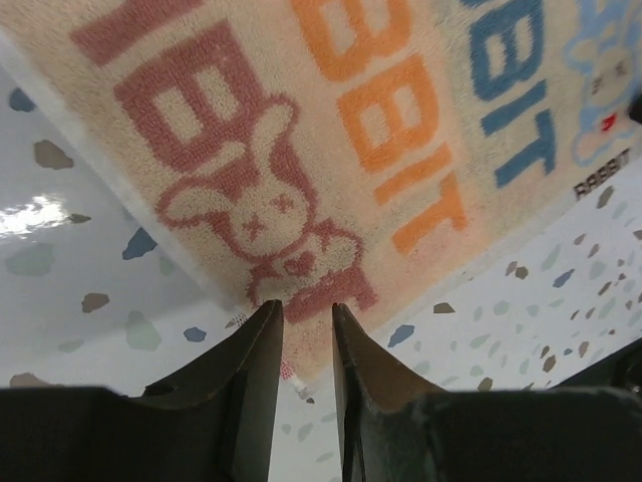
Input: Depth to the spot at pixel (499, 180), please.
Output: 0.195 m
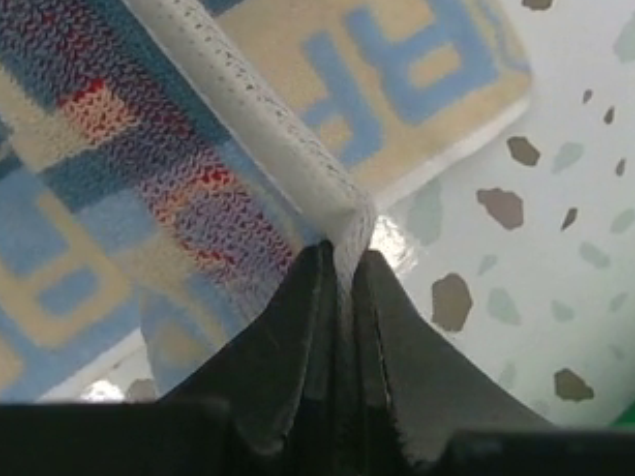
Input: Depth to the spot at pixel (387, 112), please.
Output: 0.260 m
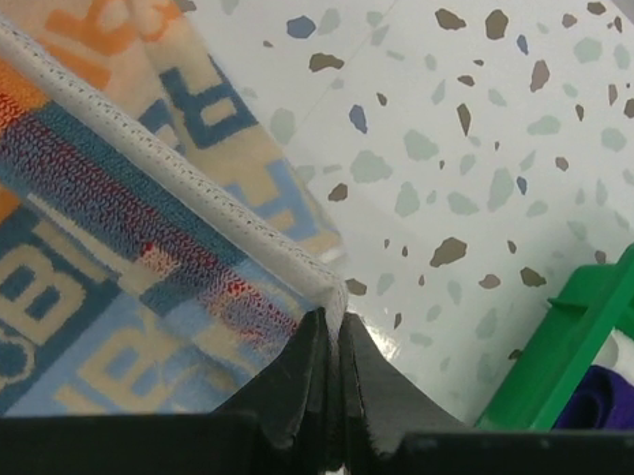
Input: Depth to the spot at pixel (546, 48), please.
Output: 0.327 m
